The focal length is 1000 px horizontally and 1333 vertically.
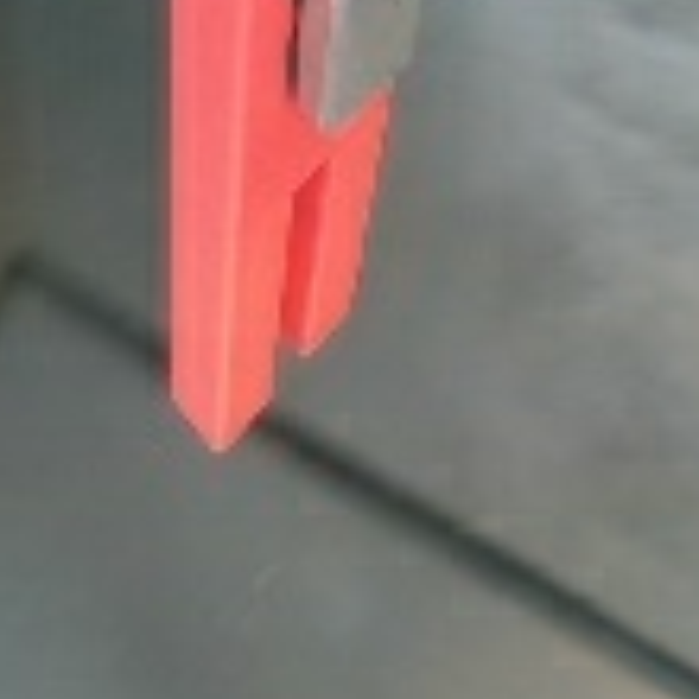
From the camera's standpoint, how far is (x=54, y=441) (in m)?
0.36

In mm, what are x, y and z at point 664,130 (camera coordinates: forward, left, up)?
(340, -103, 55)

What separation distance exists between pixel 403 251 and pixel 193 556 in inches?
4.31

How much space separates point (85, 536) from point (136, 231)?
8.7 centimetres

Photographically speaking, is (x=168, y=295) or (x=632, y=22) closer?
(x=632, y=22)

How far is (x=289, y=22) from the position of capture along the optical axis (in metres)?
0.14

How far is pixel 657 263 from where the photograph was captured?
0.34m

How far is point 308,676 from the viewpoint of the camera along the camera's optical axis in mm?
345

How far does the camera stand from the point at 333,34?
130 mm

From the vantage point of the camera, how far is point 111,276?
1.234ft

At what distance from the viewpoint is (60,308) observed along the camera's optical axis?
38.5 cm

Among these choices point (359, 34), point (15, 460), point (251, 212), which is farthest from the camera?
point (15, 460)

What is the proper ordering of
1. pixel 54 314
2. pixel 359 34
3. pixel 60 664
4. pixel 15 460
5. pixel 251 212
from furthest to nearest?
pixel 54 314, pixel 15 460, pixel 60 664, pixel 251 212, pixel 359 34

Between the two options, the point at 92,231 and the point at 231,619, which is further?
the point at 92,231

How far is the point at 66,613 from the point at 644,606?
196mm

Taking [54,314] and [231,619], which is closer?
[231,619]

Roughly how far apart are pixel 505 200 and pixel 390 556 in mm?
103

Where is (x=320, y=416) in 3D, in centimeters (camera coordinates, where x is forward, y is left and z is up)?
(36.9, 1.1, -1.8)

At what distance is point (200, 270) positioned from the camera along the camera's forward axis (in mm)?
170

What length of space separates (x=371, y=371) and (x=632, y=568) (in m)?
0.10

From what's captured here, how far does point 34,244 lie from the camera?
38.0cm

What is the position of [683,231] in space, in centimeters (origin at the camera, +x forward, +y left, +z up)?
(34.3, -10.9, 3.0)
